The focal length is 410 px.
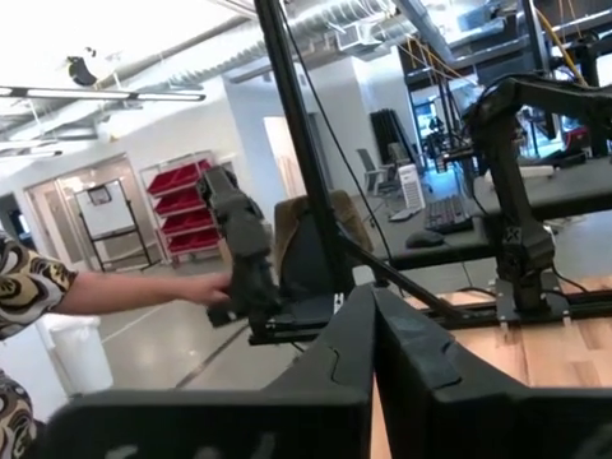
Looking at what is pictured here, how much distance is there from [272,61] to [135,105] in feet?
19.36

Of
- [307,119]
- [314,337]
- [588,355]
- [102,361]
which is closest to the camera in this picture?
[588,355]

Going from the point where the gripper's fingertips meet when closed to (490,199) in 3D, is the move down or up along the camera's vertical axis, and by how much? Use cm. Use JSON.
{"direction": "up", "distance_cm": 11.4}

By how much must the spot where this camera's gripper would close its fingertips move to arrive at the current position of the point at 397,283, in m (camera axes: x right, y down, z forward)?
(0.171, 0.092, 0.732)

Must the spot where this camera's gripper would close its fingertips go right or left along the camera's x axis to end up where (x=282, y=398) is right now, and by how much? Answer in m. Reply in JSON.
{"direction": "left", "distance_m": 0.021}

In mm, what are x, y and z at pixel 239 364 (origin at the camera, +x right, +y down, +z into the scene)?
(-462, 943, 2924)

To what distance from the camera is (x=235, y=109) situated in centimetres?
598.3

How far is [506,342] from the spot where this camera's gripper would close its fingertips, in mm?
719

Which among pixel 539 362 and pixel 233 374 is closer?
pixel 539 362

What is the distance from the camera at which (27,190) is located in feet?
19.30

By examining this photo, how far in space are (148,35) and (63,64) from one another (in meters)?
0.99

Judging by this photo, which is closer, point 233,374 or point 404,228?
point 404,228

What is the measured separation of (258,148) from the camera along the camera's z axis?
6113mm

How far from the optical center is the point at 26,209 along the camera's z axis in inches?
225.71

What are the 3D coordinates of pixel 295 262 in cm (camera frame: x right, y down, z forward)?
(-5.9, 19.7, 251.2)

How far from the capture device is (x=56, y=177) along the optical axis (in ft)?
19.71

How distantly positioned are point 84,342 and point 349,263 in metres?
2.72

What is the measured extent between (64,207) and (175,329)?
10.457 ft

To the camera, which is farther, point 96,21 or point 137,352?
point 96,21

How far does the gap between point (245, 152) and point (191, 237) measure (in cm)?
146.9

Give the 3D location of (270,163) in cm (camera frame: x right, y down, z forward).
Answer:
(-50.3, -97.1, 619.4)

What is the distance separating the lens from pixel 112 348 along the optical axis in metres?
3.94

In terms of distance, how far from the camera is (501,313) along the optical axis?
0.77 m

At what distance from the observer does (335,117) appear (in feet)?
19.26

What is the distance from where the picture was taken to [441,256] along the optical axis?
1.15 m

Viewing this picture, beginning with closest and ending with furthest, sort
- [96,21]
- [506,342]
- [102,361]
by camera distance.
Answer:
[506,342], [102,361], [96,21]

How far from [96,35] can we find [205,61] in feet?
4.06
